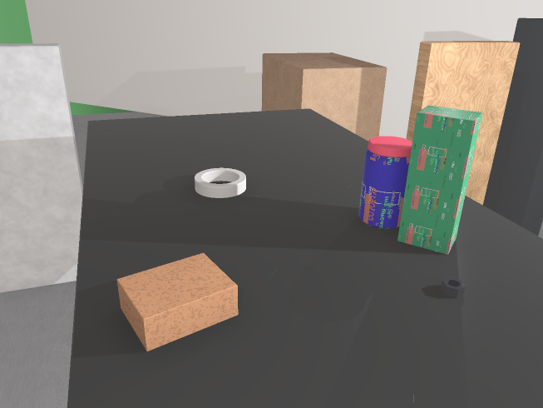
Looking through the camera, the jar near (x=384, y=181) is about 29.0 in away.
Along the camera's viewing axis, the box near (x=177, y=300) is 20.3 in out.
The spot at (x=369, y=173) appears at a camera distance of 29.5 in.
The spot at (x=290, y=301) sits 23.2 in from the camera.
